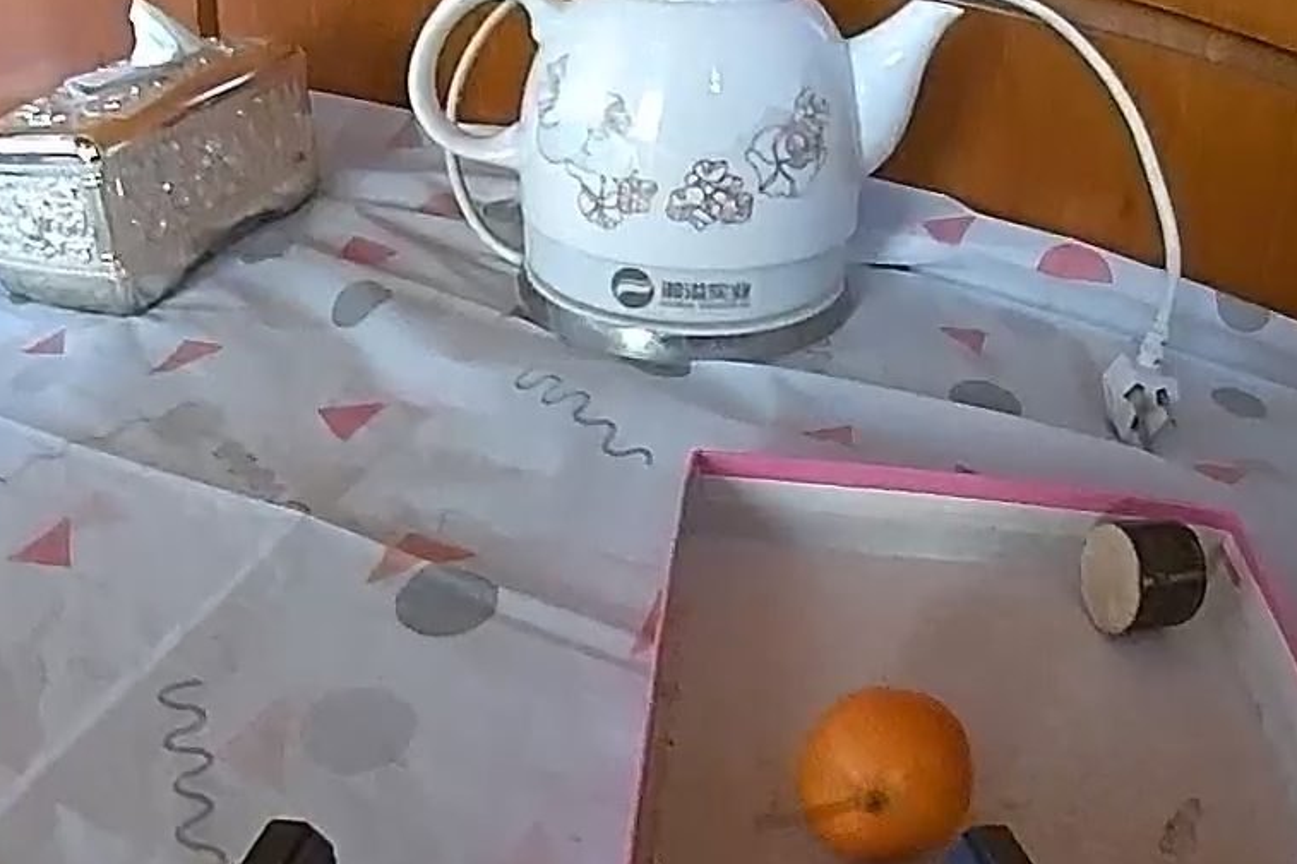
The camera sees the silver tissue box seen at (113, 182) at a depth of 16.6 in.
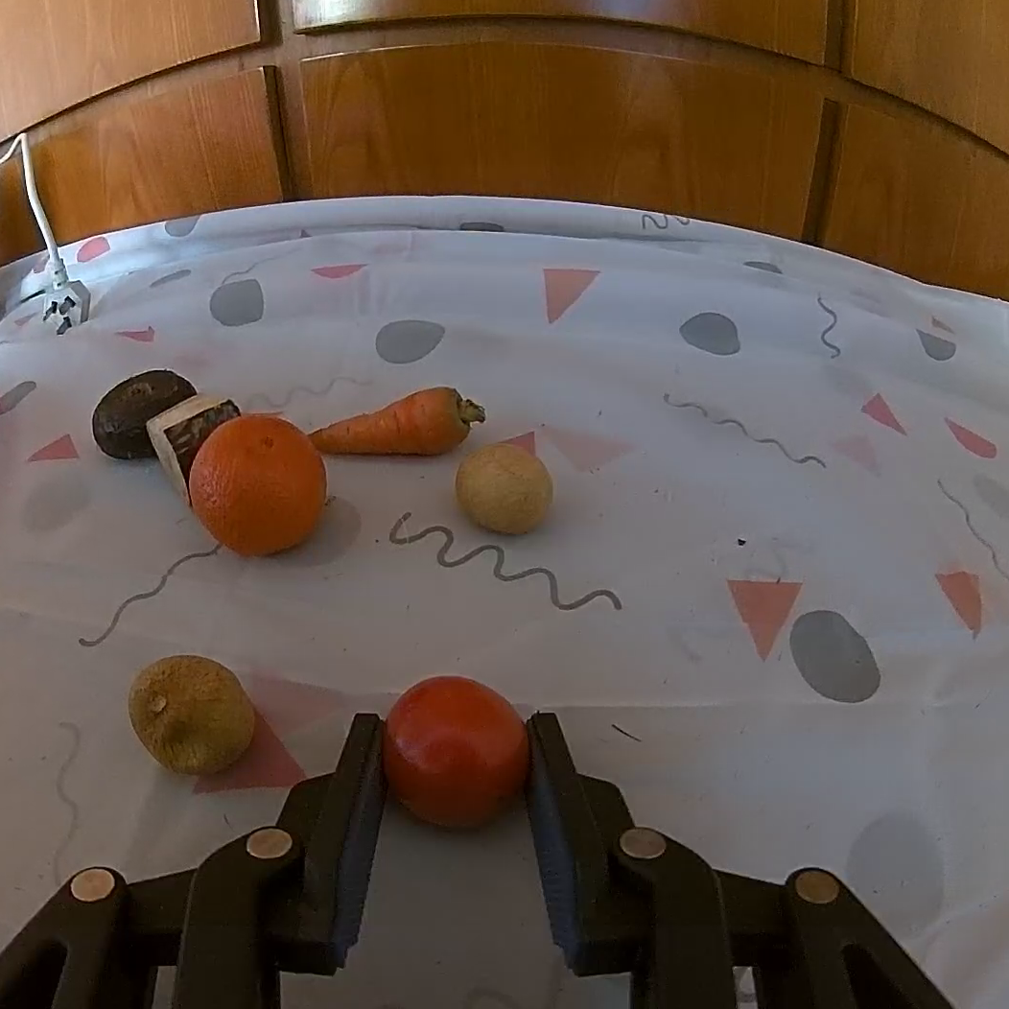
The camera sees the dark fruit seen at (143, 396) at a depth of 7.4 in.
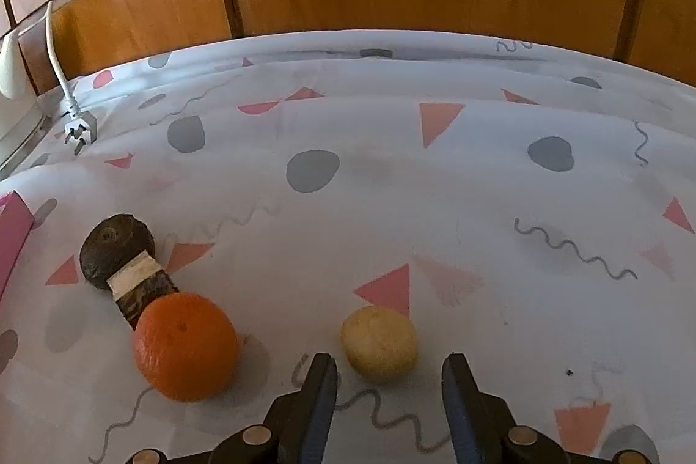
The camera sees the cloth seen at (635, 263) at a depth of 6.2 in.
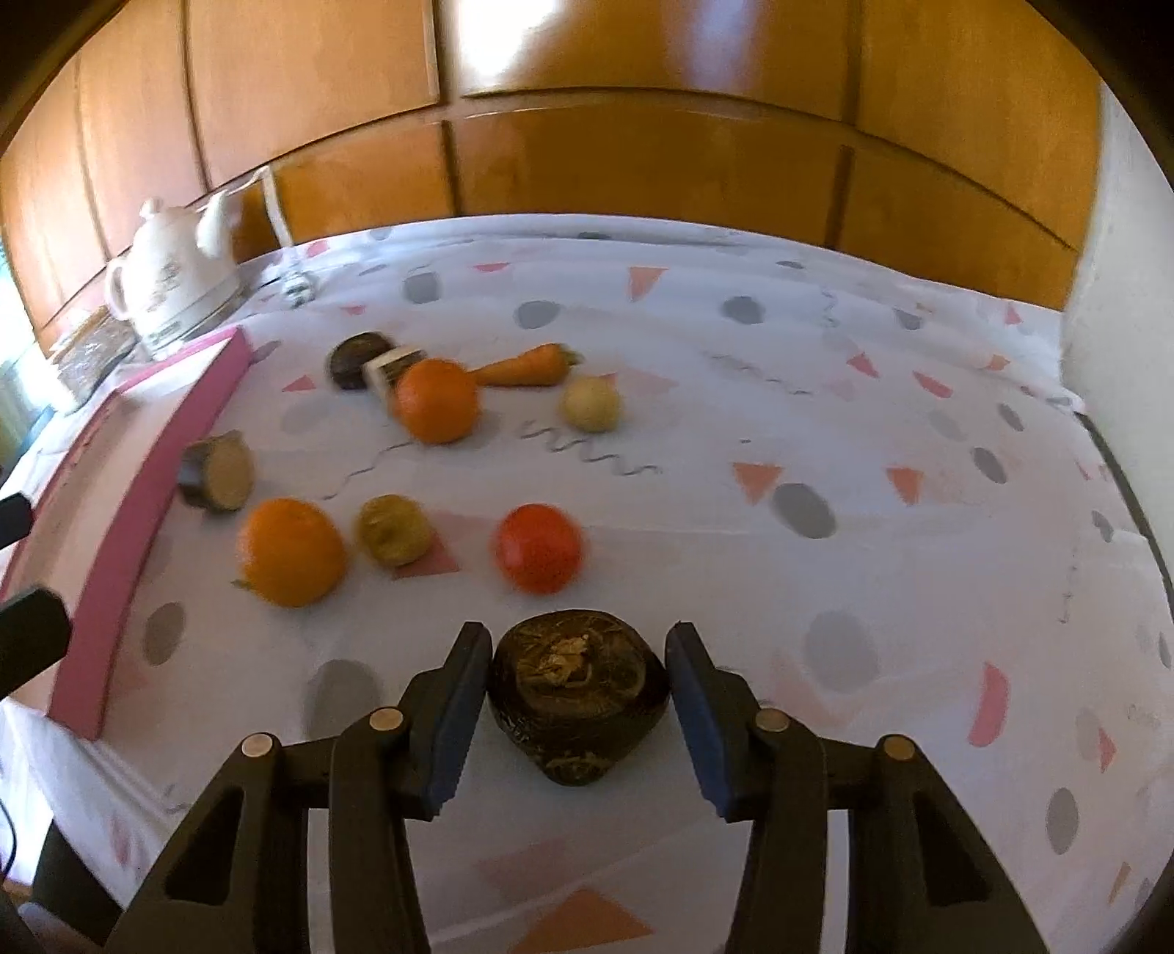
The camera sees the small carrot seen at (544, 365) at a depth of 8.4 in.
